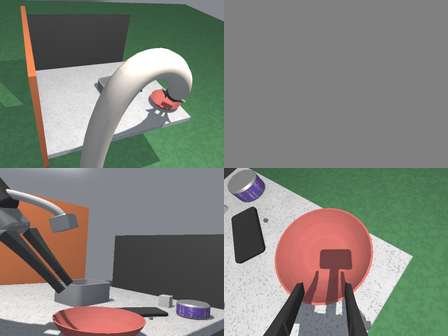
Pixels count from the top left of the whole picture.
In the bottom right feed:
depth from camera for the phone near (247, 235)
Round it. It's 0.23m away.
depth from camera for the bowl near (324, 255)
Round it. It's 0.19m away.
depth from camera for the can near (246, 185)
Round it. It's 0.25m away.
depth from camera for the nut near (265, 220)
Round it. It's 0.24m away.
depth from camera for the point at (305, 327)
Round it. It's 0.16m away.
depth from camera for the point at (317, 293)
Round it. It's 0.15m away.
